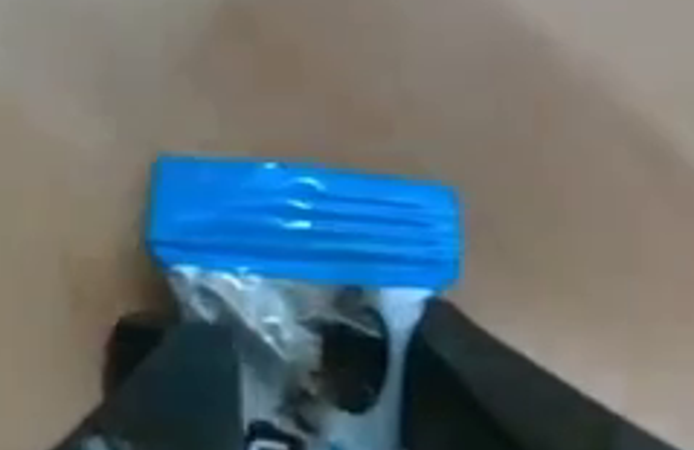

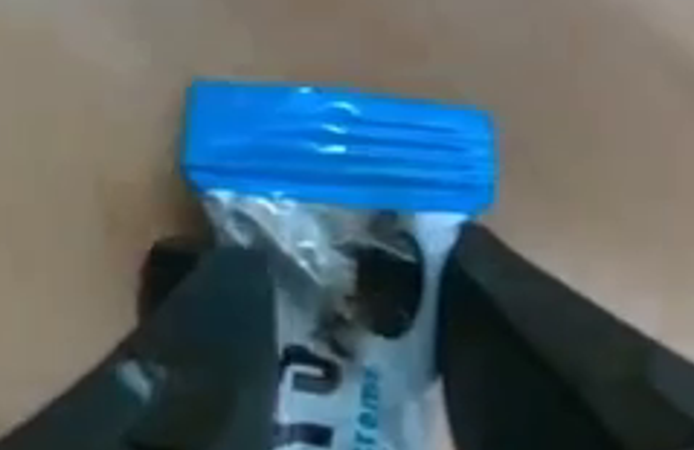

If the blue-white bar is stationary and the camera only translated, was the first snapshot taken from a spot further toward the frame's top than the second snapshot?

yes

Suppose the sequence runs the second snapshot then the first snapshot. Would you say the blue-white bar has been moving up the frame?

no

